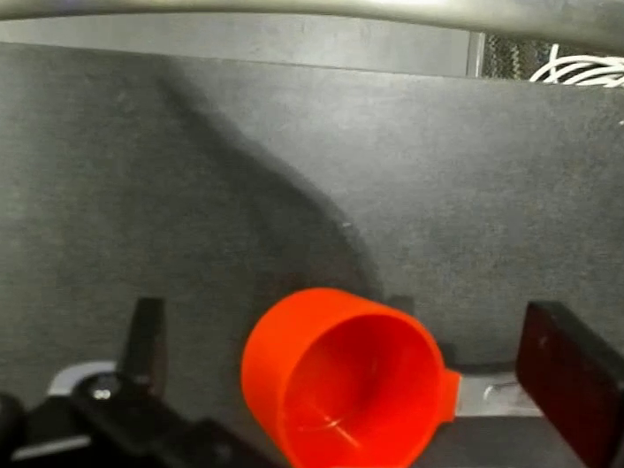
* **the orange-red measuring cup at pixel (344, 384) grip opening:** 5.3 cm.
* **depth at the orange-red measuring cup at pixel (344, 384):** 21.3 cm.
* **camera-to-desk at pixel (14, 198) distance:** 21.1 cm.
